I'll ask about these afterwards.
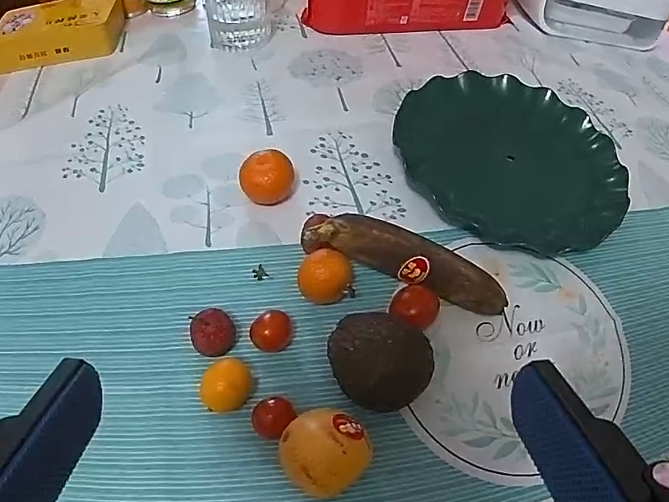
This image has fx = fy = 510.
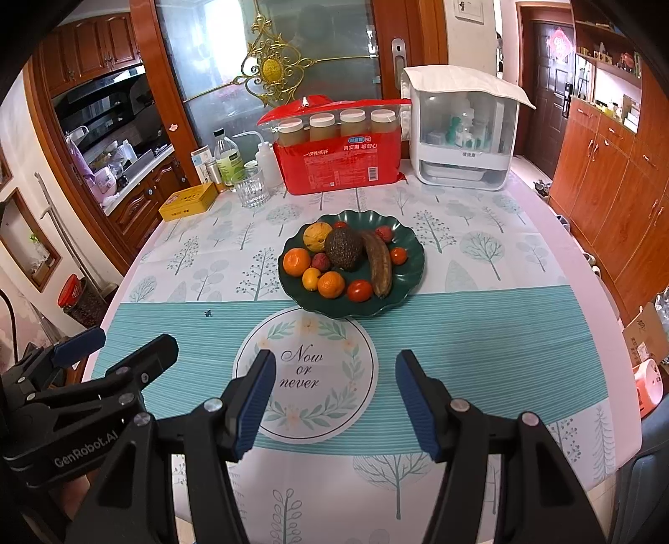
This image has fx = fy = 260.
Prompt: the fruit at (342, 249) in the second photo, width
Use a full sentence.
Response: The fruit at (342, 249) in the second photo measures 6.4 centimeters across.

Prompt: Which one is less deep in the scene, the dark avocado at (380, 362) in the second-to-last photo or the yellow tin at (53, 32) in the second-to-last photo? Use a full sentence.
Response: Of the dark avocado at (380, 362) in the second-to-last photo and the yellow tin at (53, 32) in the second-to-last photo, the lower depth value goes to the dark avocado.

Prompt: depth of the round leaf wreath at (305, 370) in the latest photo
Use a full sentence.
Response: As far as I can tell, the round leaf wreath at (305, 370) in the latest photo is 32.8 centimeters from the camera.

